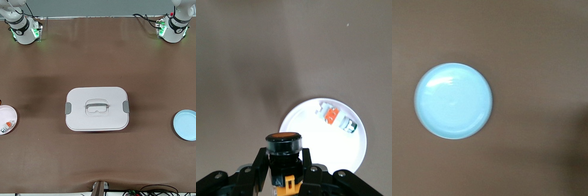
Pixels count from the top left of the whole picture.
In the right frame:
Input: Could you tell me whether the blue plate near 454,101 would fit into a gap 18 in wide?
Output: yes
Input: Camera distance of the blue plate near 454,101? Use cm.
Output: 57.7 cm
